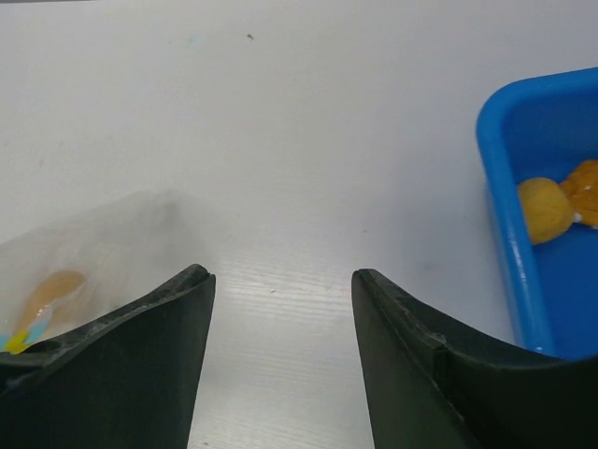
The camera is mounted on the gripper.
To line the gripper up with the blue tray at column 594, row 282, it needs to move two hundred eighty-five millimetres right.
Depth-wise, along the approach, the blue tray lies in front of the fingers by one hundred twelve millimetres.
